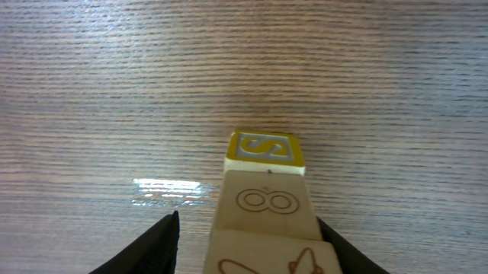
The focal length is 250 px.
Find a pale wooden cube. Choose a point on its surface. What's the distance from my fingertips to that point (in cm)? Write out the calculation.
Where the fingertips would meet: at (241, 226), depth ≈ 9.5 cm
Pale wooden cube: at (245, 252), depth ≈ 5.9 cm
Forward = object depth − fingertip depth = 5.9 − 9.5 = -3.6 cm
Right of the fingertips ≈ 0.1 cm
Down from the fingertips ≈ -0.7 cm
Total distance = √(forward² + right² + down²) = √((-3.6)² + 0.1² + (-0.7)²) = 3.7 cm
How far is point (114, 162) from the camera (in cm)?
13.1
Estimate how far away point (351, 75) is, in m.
0.105
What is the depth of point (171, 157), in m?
0.127
